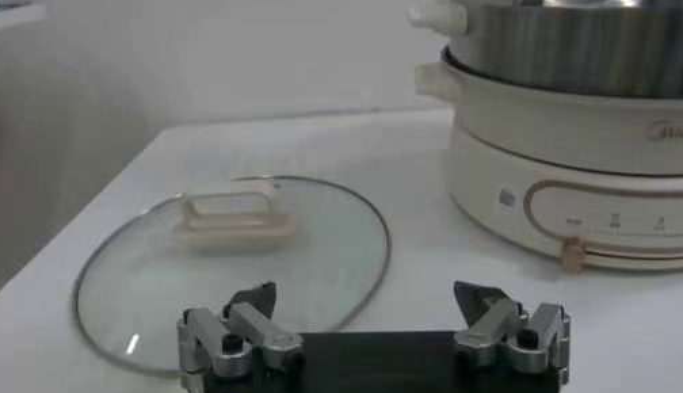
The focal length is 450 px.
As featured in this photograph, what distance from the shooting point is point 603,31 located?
27.1cm

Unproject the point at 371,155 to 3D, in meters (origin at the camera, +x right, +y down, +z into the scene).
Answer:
(0.041, -0.055, 0.593)

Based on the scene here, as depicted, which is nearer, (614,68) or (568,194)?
(614,68)

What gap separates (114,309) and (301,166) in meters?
0.29

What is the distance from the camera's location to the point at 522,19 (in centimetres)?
30.1

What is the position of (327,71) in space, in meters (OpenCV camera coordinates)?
(-0.023, -0.202, 0.713)

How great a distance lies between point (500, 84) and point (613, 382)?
0.21 meters

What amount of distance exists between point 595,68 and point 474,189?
0.15m

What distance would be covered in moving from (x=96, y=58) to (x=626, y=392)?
797 millimetres

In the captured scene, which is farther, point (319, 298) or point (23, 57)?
point (23, 57)

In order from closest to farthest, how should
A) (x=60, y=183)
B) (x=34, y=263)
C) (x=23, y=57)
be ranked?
(x=34, y=263) < (x=23, y=57) < (x=60, y=183)

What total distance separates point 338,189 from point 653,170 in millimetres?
305

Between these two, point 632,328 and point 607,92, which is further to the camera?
point 632,328

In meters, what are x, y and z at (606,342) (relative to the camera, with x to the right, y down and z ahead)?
(0.180, 0.099, 0.301)

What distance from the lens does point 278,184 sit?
527 millimetres

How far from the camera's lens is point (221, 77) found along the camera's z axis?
723 millimetres

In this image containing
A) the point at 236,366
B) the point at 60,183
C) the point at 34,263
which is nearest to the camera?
the point at 236,366

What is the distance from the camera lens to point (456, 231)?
42.7 cm

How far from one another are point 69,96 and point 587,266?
794 mm

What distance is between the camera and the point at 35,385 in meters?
0.30

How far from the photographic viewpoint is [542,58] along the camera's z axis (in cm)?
30.1

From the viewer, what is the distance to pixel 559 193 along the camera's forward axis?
33.3 centimetres

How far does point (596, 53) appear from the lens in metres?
0.28
